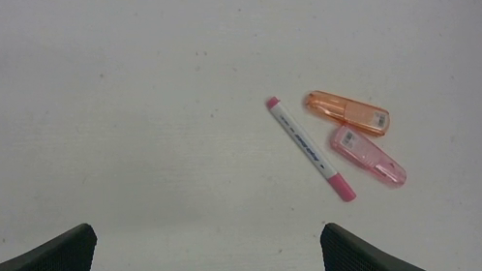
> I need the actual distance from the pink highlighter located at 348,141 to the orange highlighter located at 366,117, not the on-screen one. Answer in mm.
I'd say 31 mm.
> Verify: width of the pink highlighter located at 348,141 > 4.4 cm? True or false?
False
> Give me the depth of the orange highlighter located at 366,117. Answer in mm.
That's 359 mm.
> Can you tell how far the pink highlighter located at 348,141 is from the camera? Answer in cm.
Its depth is about 35.3 cm.
